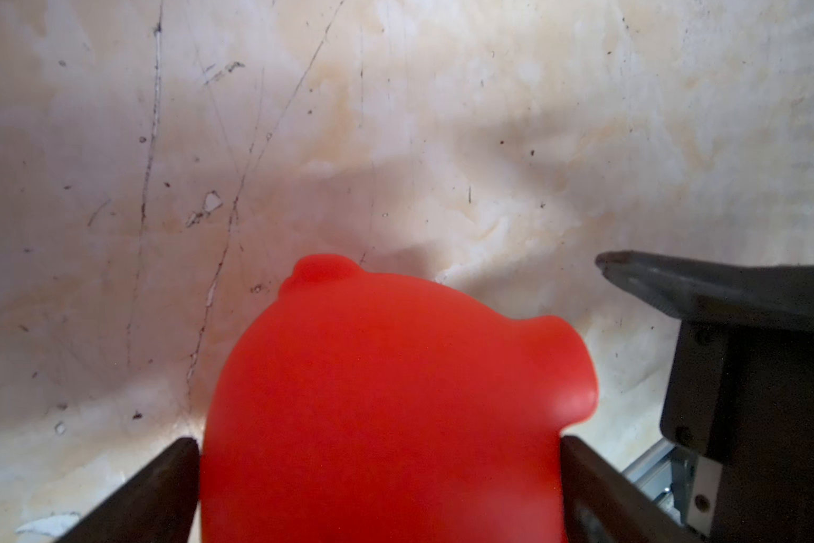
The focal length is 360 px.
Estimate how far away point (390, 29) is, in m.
0.156
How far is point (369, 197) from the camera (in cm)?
16.1
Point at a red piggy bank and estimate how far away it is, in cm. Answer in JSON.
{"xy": [394, 404], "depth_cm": 7.7}
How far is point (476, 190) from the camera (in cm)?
18.4
